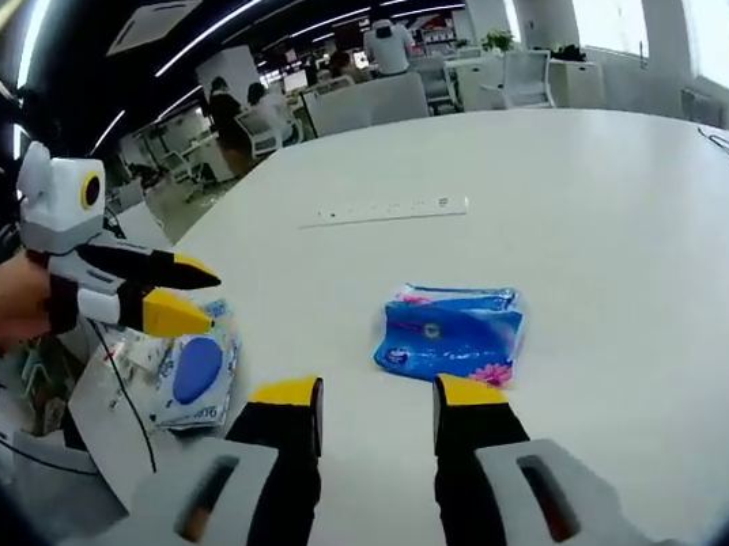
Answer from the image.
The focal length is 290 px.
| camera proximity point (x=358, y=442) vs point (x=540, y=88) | Point (x=358, y=442). |
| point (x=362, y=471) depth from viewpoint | 19.7 centimetres. |
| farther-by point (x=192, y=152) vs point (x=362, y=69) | 154.2 centimetres. |
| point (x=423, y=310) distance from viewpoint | 26.5 centimetres. |
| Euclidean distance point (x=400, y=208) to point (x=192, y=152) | 479.4 centimetres. |
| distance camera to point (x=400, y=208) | 46.5 centimetres. |
